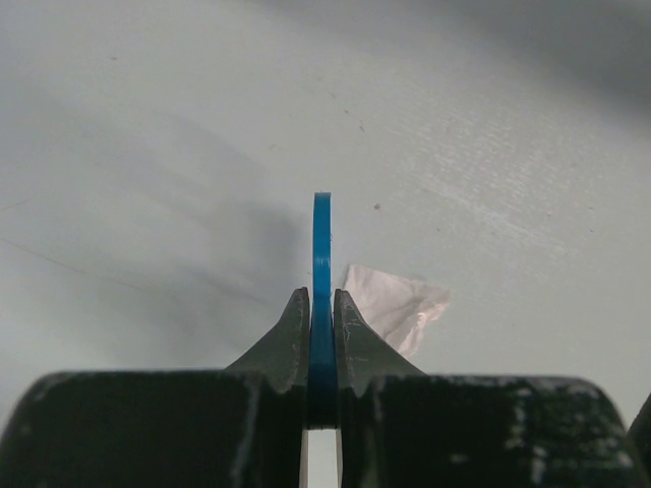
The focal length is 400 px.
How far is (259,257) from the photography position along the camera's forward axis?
0.291 meters

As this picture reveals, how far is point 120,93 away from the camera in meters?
0.285

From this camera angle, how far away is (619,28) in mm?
278

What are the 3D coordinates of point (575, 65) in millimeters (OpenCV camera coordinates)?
(176, -129, 280)

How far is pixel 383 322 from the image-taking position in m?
0.293

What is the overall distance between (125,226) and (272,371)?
0.851ft

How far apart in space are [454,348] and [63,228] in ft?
1.002

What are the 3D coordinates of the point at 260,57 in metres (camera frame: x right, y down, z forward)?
(-0.049, -0.135, 0.282)

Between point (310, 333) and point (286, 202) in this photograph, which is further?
point (286, 202)

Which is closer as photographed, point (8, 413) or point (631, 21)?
point (631, 21)

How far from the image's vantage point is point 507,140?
284 millimetres

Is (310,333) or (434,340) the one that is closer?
(310,333)

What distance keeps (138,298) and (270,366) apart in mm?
252

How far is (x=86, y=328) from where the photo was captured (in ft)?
0.971

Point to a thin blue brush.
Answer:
(322, 249)

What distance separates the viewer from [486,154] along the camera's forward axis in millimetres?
285

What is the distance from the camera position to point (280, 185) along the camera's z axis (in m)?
0.288

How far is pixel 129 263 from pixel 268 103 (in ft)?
0.514
